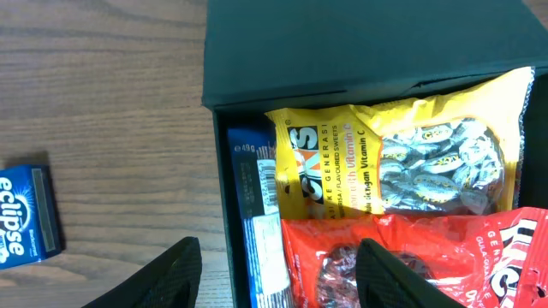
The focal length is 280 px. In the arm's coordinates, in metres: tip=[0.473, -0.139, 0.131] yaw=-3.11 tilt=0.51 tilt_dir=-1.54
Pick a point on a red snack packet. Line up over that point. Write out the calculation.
Red snack packet: at (478, 255)
Spot straight below the gripper: (275, 222)
Error right in the picture ≈ 0.106 m
Error up in the picture ≈ -0.015 m
Picture right, in the arm's axes = (cos(yaw), sin(yaw)) = (cos(-3.11), sin(-3.11)) = (-1.000, -0.032)
Picture up, in the arm's axes = (-sin(yaw), cos(yaw)) = (0.032, -1.000)
Move = error right × picture right + error up × picture up = 0.106 × (-1.000, -0.032) + (-0.015) × (0.032, -1.000) = (-0.106, 0.012) m
Goal = tip + move = (0.473, -0.139) + (-0.106, 0.012) = (0.367, -0.127) m
Distance to move = √((-0.106)² + 0.012²) = 0.107 m
Lined up already (within 0.02 m)? 0.107 ≥ 0.02, so no
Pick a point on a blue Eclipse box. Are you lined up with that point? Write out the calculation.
Blue Eclipse box: at (29, 231)
Spot straight below the gripper: (275, 222)
Error right in the picture ≈ -0.191 m
Error up in the picture ≈ -0.020 m
Picture right, in the arm's axes = (cos(yaw), sin(yaw)) = (cos(-3.11), sin(-3.11)) = (-1.000, -0.032)
Picture up, in the arm's axes = (-sin(yaw), cos(yaw)) = (0.032, -1.000)
Move = error right × picture right + error up × picture up = -0.191 × (-1.000, -0.032) + (-0.020) × (0.032, -1.000) = (0.190, 0.026) m
Goal = tip + move = (0.473, -0.139) + (0.190, 0.026) = (0.663, -0.113) m
Distance to move = √(0.190² + 0.026²) = 0.192 m
Lined up (within 0.02 m)? 0.192 ≥ 0.02, so no
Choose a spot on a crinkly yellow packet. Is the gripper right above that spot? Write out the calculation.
Crinkly yellow packet: at (408, 155)
Spot straight below the gripper: (275, 222)
Error right in the picture ≈ 0.083 m
Error up in the picture ≈ 0.038 m
Picture right, in the arm's axes = (cos(yaw), sin(yaw)) = (cos(-3.11), sin(-3.11)) = (-1.000, -0.032)
Picture up, in the arm's axes = (-sin(yaw), cos(yaw)) = (0.032, -1.000)
Move = error right × picture right + error up × picture up = 0.083 × (-1.000, -0.032) + 0.038 × (0.032, -1.000) = (-0.082, -0.041) m
Goal = tip + move = (0.473, -0.139) + (-0.082, -0.041) = (0.391, -0.180) m
Distance to move = √((-0.082)² + (-0.041)²) = 0.092 m
Lined up (within 0.02 m)? 0.092 ≥ 0.02, so no
